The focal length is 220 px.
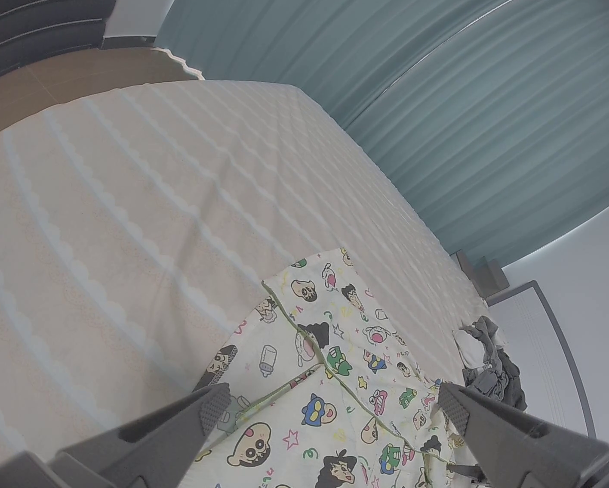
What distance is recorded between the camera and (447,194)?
1337 millimetres

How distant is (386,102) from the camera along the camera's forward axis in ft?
3.84

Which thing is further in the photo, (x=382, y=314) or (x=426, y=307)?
(x=426, y=307)

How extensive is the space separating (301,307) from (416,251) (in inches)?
26.50

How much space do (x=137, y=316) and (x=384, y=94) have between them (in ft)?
4.88

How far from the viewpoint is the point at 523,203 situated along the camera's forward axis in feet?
3.75

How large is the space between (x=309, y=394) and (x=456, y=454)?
0.48m

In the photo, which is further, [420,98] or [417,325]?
[420,98]

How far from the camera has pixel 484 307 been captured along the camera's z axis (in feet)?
3.27

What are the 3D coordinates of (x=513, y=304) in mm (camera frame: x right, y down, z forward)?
(1506, 394, 1143)

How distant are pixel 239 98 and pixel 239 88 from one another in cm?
8.3

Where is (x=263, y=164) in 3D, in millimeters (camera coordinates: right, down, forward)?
(-88, -167, 463)

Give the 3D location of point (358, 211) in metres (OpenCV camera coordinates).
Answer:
(0.156, -0.098, 0.642)

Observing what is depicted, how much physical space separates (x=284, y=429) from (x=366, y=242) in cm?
46.6

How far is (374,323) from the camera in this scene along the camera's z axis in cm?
39.8

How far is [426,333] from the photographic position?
514 mm

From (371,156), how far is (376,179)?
51.0 centimetres

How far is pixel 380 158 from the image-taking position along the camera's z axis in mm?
1374

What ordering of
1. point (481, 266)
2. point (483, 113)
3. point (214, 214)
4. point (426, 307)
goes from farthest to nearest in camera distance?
1. point (481, 266)
2. point (483, 113)
3. point (426, 307)
4. point (214, 214)

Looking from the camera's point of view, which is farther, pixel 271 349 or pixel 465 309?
pixel 465 309

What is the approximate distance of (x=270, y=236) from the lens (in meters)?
0.36

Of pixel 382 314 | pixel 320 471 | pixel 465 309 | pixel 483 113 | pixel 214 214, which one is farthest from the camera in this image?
pixel 483 113

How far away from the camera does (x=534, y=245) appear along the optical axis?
125.0 centimetres
